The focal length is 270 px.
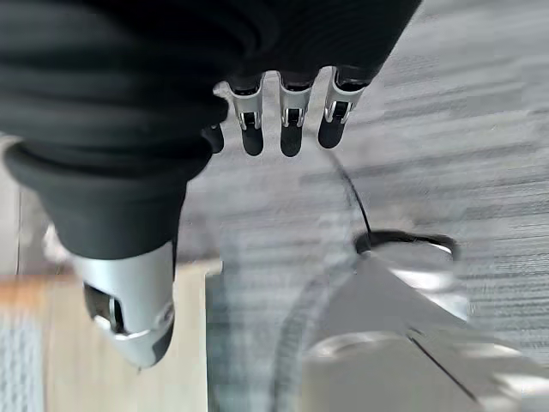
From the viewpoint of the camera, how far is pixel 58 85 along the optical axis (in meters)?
0.037

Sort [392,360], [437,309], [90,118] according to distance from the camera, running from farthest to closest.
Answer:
[437,309] > [392,360] > [90,118]

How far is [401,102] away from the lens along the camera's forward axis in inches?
21.64

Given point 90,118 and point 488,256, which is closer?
point 90,118

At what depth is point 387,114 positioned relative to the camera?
1.814 ft

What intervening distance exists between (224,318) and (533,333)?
57.9 centimetres

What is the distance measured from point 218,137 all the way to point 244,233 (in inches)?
18.36

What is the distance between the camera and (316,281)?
0.553 metres

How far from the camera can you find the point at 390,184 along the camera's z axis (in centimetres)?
54.1

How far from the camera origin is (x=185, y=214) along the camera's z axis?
0.627 meters

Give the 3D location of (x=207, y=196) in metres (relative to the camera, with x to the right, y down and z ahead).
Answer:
(-0.125, -0.050, 0.620)

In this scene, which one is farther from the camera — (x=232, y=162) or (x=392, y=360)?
(x=232, y=162)

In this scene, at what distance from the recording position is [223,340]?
584mm

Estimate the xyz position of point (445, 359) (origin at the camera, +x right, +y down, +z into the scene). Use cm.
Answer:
(8.4, 6.4, 12.2)

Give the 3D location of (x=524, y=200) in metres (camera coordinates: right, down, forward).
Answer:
(0.485, -0.033, 0.493)

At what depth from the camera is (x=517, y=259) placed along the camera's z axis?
19.13 inches

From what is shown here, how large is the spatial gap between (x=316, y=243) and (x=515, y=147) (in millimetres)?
410

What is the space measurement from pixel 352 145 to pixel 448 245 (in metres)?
0.264

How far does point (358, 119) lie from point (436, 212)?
23.9cm

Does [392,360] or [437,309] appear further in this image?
[437,309]

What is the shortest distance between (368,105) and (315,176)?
7.13 inches

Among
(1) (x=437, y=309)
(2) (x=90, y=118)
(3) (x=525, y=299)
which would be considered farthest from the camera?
(3) (x=525, y=299)

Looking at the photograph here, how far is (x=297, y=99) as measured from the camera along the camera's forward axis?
0.494 ft
